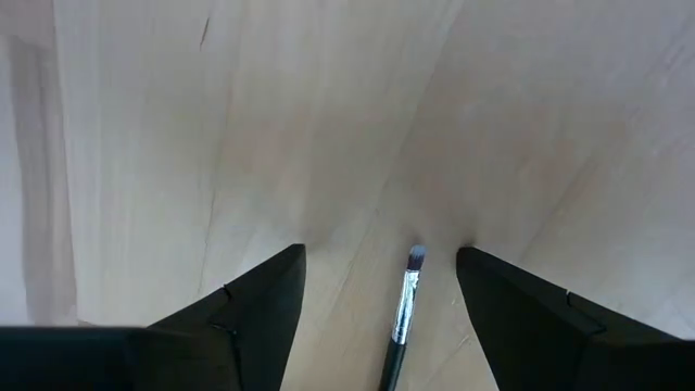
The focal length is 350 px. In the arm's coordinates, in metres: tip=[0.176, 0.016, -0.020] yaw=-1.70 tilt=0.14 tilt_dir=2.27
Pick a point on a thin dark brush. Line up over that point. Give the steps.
Thin dark brush: pixel (404, 310)
Going straight down, the gripper lands at: (383, 260)
Gap right in the picture ≈ 0.007 m
Gap up in the picture ≈ -0.016 m
Picture right, in the arm's axes = (cos(yaw), sin(yaw)) = (cos(-1.70), sin(-1.70)) = (-0.129, -0.992)
Picture up, in the arm's axes = (-sin(yaw), cos(yaw)) = (0.992, -0.129)
Move = gap right × picture right + gap up × picture up = 0.007 × (-0.129, -0.992) + (-0.016) × (0.992, -0.129) = (-0.017, -0.005) m
New position = tip + move = (0.176, 0.016) + (-0.017, -0.005) = (0.159, 0.011) m
Length of the move = √((-0.017)² + (-0.005)²) = 0.018 m
Lined up already (within 0.02 m)? 0.018 < 0.02, so yes
